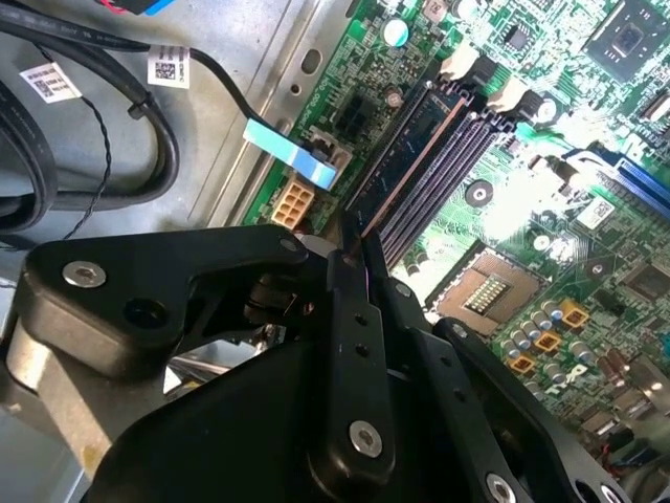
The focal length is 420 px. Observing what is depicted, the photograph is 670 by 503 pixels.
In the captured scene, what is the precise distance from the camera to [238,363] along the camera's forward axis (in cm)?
23.0

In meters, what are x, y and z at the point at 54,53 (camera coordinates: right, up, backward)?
(-0.099, 0.070, -0.145)

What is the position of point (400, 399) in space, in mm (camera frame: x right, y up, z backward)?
(13, -30, -84)

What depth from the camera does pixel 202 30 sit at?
5.91 inches

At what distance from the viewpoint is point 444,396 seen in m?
0.079

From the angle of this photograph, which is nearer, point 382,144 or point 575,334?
point 382,144

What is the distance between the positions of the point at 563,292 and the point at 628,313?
4.1 centimetres

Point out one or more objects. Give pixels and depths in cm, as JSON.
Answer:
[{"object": "ram", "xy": [414, 141], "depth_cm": 15.4}]

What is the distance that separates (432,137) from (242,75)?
77 mm

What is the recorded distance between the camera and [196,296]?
87mm

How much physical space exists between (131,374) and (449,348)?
0.068m

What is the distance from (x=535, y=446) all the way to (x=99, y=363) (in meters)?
0.086

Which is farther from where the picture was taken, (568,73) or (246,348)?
(246,348)

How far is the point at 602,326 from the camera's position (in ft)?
0.699

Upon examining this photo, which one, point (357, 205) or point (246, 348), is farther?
point (246, 348)

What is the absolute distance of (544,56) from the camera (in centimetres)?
14.7

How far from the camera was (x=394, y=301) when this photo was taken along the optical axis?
117mm

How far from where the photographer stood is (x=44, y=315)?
0.063 meters
